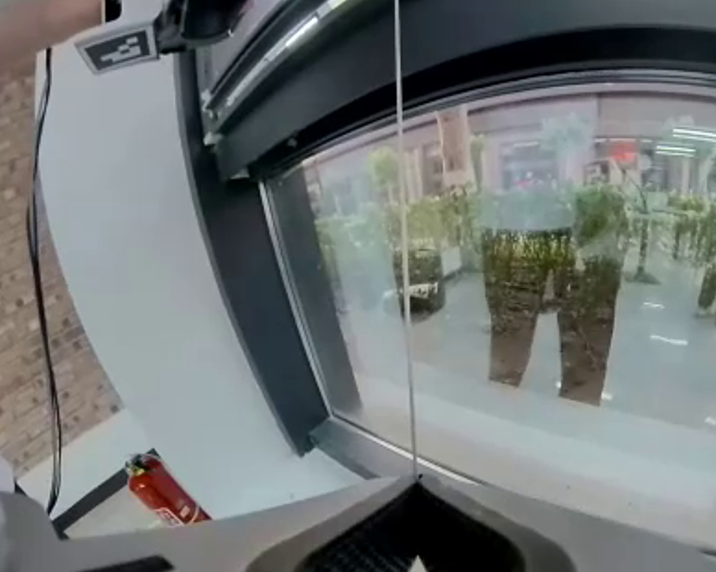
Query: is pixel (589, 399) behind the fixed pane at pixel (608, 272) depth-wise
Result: Yep
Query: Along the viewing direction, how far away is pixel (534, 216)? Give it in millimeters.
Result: I'd say 266 millimeters.
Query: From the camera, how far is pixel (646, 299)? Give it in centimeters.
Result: Pixel (646, 299) sits about 19.6 centimeters away.
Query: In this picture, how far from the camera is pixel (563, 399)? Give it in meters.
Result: I'd estimate 0.284 meters.
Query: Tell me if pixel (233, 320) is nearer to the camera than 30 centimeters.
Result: Nope
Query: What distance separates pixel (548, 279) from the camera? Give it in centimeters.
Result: 27.1 centimeters, roughly.
